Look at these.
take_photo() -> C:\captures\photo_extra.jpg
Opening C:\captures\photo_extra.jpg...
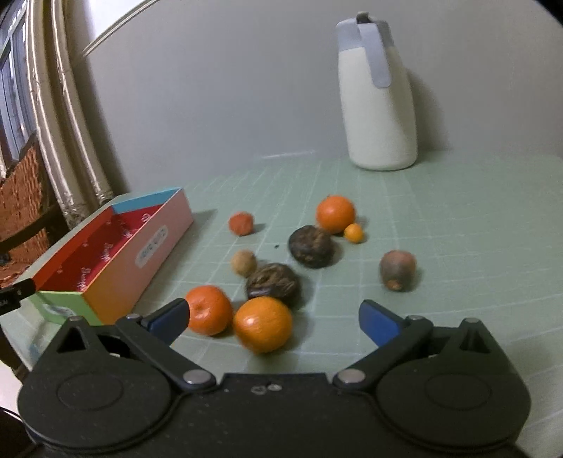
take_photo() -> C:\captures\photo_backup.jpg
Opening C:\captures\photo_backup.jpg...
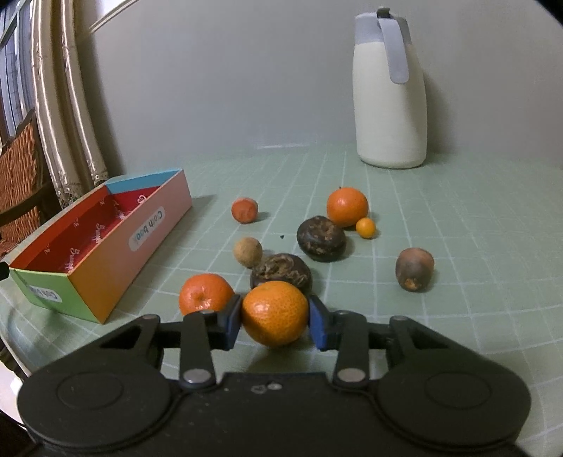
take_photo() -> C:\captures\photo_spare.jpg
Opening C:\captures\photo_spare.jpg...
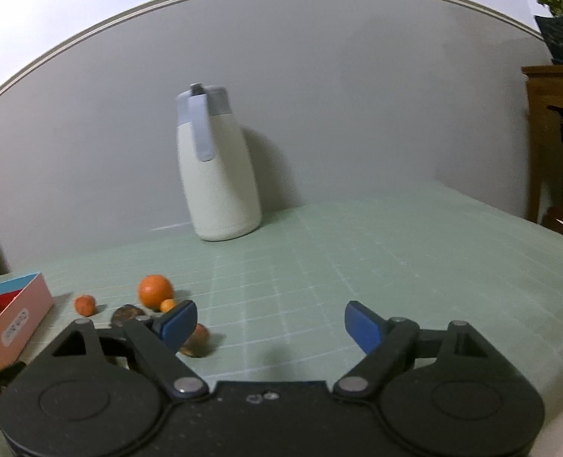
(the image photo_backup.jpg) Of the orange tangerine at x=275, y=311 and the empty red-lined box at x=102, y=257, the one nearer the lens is the orange tangerine.
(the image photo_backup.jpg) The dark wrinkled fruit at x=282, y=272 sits 18 cm from the camera.
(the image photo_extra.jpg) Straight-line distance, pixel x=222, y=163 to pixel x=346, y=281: 52 cm.
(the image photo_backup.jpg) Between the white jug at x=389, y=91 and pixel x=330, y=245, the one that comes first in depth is pixel x=330, y=245.
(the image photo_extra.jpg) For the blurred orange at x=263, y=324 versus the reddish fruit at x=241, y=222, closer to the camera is the blurred orange.
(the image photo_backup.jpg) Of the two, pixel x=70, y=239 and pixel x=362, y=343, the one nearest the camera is pixel x=362, y=343.
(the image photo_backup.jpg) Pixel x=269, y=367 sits 15 cm from the camera.
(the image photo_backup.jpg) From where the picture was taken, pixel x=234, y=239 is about 28 cm away.
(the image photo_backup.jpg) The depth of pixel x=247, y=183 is 42 cm.
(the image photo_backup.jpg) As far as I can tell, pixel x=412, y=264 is 17 cm from the camera.
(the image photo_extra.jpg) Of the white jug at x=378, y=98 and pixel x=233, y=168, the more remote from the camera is pixel x=233, y=168.
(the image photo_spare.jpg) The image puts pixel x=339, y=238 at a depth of 41 cm.
